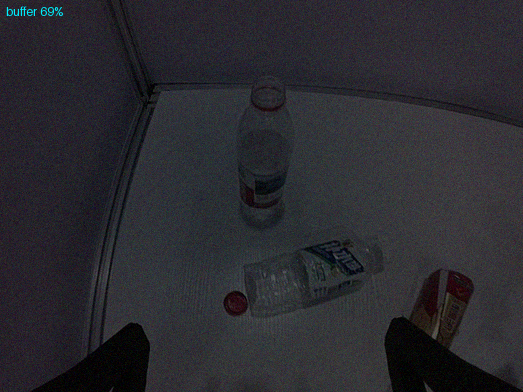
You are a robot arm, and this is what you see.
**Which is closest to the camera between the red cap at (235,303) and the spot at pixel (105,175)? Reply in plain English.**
The red cap at (235,303) is nearer the lens.

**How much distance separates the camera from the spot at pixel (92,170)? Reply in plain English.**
That's 41.4 centimeters.

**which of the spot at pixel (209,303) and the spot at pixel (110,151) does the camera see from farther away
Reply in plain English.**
Looks like the spot at pixel (110,151).

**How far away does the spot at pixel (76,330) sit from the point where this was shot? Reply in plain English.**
Roughly 34.0 centimeters.

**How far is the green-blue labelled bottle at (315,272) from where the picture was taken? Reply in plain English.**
Close to 31.2 centimeters.

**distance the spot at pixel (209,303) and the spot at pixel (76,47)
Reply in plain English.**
Estimated: 42.6 centimeters.

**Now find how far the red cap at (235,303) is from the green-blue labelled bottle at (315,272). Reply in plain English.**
About 11.7 centimeters, straight-line.

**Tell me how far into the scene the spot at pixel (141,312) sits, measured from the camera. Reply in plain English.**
About 34.6 centimeters.

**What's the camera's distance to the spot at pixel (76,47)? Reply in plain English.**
It's roughly 32.6 centimeters from the lens.

